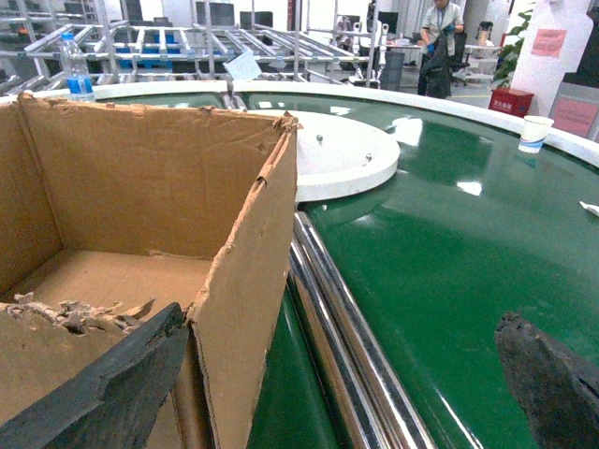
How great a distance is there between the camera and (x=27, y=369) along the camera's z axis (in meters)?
0.165

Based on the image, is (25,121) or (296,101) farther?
(296,101)

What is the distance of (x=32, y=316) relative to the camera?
148 millimetres

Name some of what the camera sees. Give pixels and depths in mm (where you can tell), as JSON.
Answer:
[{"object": "white hub disc", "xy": [342, 149]}, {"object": "box", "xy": [160, 186], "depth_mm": 441}]

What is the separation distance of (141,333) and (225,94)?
1.410 metres

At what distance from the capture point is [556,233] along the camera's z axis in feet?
2.164

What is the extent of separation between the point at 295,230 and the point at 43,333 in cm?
46.5

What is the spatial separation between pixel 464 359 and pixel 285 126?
1.003 feet

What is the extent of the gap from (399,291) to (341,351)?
0.136 metres

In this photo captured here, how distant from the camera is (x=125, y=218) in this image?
1.542 feet

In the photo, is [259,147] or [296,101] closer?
[259,147]

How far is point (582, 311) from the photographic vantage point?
0.484 meters

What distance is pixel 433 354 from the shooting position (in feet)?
1.289

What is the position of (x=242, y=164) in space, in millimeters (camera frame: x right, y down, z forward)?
(-70, -75, 416)

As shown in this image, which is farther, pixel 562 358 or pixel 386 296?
pixel 386 296

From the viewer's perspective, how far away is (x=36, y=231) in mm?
458

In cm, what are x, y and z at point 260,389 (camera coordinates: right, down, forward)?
(-4.0, 14.2, 33.4)

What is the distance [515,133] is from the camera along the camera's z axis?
45.10 inches
